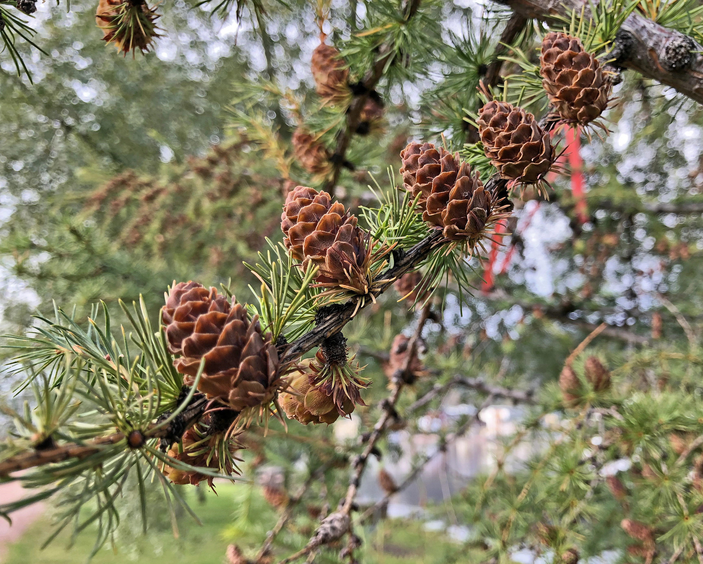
the spot at (332, 234) depth (from camera) (m)	0.120
the cone on stalk at pixel (221, 348) or the spot at (508, 126) in front	cone on stalk at pixel (221, 348)
far object the spot at (454, 222) vs the spot at (657, 37)	spot at (657, 37)
